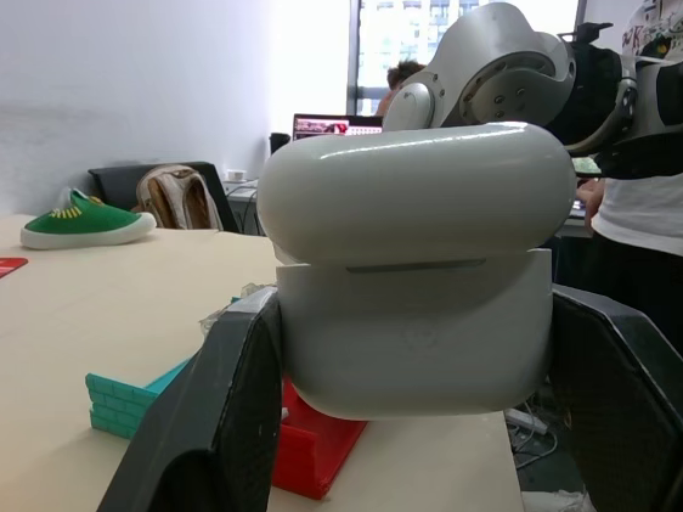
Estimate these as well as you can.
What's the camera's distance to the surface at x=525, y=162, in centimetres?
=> Somewhere near 7.2 centimetres.
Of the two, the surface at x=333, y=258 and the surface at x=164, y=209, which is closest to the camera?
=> Pretty sure it's the surface at x=333, y=258.
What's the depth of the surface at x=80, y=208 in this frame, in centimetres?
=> Roughly 73.1 centimetres from the viewpoint.
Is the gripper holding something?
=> Yes
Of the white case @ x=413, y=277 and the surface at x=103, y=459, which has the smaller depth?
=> The white case @ x=413, y=277 is closer.
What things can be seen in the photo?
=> A white case, a green shoe, red and teal objects, a backpack, a laptop, a robot arm, a table and people
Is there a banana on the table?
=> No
